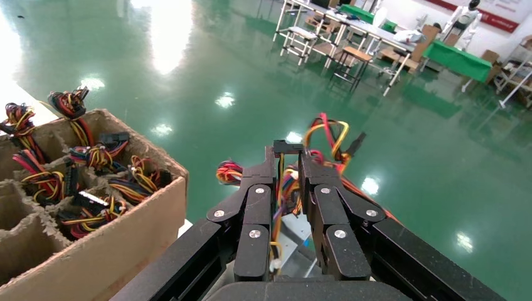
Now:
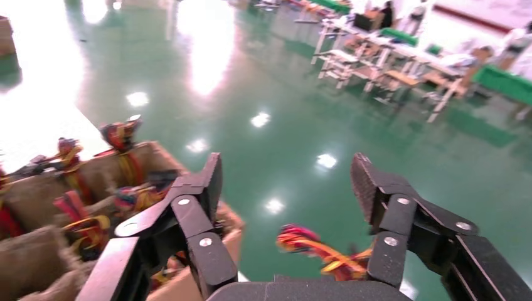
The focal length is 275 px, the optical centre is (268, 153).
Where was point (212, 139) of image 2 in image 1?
[174, 118]
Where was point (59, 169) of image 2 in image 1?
[12, 132]
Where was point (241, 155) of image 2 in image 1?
[204, 132]
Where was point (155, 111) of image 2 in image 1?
[113, 92]
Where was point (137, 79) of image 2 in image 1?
[90, 59]
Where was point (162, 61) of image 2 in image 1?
[116, 40]
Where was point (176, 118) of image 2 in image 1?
[135, 98]
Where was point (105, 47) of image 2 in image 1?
[50, 24]
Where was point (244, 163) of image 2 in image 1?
[207, 140]
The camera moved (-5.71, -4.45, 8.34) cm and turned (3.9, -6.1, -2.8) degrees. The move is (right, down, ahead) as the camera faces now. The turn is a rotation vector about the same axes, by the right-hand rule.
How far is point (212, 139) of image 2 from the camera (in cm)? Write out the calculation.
Match in image 1: (174, 118)
Lens distortion: small
Without the rotation = (174, 118) rotated by (-3.9, 6.1, 2.8) degrees = (207, 134)
Disparity in x = 207 - 212 = -5 px, too small to triangulate
Depth by eye: about 213.6 cm
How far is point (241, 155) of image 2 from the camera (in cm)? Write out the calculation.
Match in image 1: (204, 132)
Lens distortion: small
Without the rotation = (204, 132) rotated by (-3.9, 6.1, 2.8) degrees = (235, 149)
Disparity in x = 235 - 241 = -6 px, too small to triangulate
Depth by eye: about 205.3 cm
